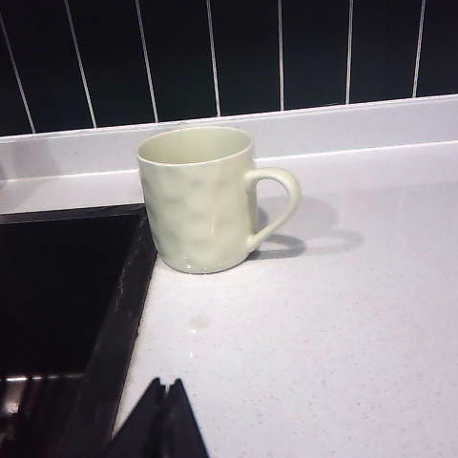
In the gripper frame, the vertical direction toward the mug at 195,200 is down.
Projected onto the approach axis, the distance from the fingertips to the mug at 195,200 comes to 8 inches.
